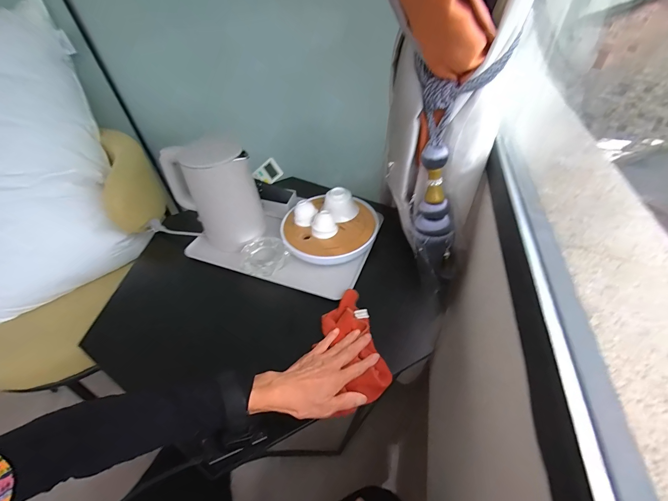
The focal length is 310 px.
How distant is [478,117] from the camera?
454 millimetres

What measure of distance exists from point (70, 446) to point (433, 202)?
0.566m

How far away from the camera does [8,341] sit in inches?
30.14

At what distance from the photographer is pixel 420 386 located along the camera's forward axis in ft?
3.176

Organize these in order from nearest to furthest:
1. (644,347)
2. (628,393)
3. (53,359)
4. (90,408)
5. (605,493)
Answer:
(605,493) → (628,393) → (644,347) → (90,408) → (53,359)

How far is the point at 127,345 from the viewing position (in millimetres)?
610

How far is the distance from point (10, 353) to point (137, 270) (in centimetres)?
38.0

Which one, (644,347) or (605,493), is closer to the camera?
(605,493)

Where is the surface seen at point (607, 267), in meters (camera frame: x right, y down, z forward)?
(0.317, 0.020, 0.354)

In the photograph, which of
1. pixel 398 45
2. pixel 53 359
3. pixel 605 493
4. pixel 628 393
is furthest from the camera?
pixel 53 359

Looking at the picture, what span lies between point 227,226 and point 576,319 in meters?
0.680

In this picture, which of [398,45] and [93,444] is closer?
[93,444]

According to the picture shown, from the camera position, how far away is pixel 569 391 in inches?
8.77

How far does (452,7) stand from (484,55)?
0.374 feet

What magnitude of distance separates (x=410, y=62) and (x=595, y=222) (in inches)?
13.73

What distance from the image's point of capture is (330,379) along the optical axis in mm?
422

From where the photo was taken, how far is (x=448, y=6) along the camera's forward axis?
287 millimetres

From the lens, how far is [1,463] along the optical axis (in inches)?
9.06

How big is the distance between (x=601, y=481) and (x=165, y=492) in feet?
2.807

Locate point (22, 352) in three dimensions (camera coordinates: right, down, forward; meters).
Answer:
(-0.774, 0.254, 0.760)

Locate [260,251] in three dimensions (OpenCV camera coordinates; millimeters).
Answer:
(-170, 3, 712)

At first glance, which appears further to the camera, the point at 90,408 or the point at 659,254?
the point at 659,254

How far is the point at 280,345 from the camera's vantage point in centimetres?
60.1
